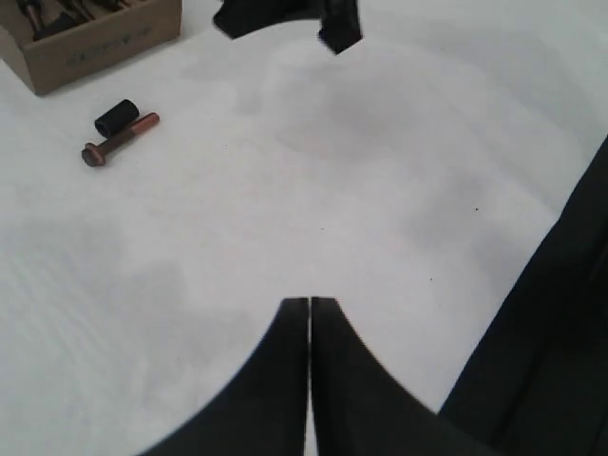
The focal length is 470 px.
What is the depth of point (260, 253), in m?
0.375
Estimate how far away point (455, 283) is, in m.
0.405
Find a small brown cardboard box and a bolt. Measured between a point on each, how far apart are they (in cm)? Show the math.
Small brown cardboard box: at (47, 64), depth ≈ 37.7 cm
Bolt: at (93, 154), depth ≈ 36.5 cm
Gap across the image ≈ 8.4 cm
Depth gap = 37.7 - 36.5 = 1.2 cm
Distance = sqrt(gap across the image^2 + depth gap^2) = sqrt(8.4^2 + 1.2^2) = 8.5 cm
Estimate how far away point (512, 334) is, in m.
0.392
